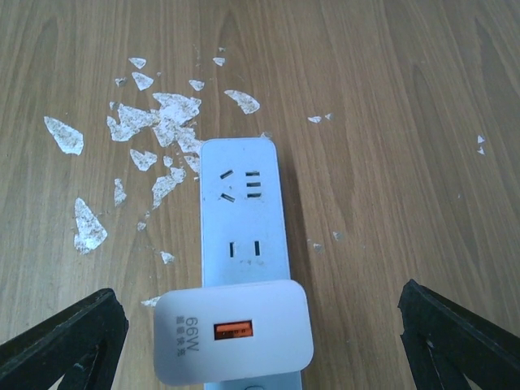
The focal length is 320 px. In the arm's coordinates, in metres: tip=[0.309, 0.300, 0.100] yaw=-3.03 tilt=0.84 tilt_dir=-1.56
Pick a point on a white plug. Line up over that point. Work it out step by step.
White plug: pixel (239, 331)
Spot straight below the gripper: (259, 306)
Gap right in the picture ~ -0.007 m
Gap up in the picture ~ -0.007 m
Picture right, in the arm's axes = (cos(yaw), sin(yaw)) = (cos(-3.03), sin(-3.03)) = (-0.994, -0.111)
Picture up, in the arm's axes = (-sin(yaw), cos(yaw)) = (0.111, -0.994)
Move = gap right * picture right + gap up * picture up = -0.007 * (-0.994, -0.111) + (-0.007) * (0.111, -0.994) = (0.006, 0.008) m
New position = tip + move = (0.309, 0.300) + (0.006, 0.008) = (0.315, 0.308) m
Length of the move = sqrt(0.006**2 + 0.008**2) = 0.010 m
Lined up before moving (within 0.02 m)? 0.010 < 0.02, so yes
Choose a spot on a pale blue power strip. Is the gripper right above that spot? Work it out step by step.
Pale blue power strip: pixel (242, 223)
Spot straight below the gripper: (259, 306)
Gap right in the picture ~ -0.004 m
Gap up in the picture ~ 0.044 m
Picture right, in the arm's axes = (cos(yaw), sin(yaw)) = (cos(-3.03), sin(-3.03)) = (-0.994, -0.111)
Picture up, in the arm's axes = (-sin(yaw), cos(yaw)) = (0.111, -0.994)
Move = gap right * picture right + gap up * picture up = -0.004 * (-0.994, -0.111) + 0.044 * (0.111, -0.994) = (0.009, -0.043) m
New position = tip + move = (0.309, 0.300) + (0.009, -0.043) = (0.318, 0.257) m
Length of the move = sqrt(0.009**2 + (-0.043)**2) = 0.044 m
Lined up (within 0.02 m)? 0.044 >= 0.02, so no
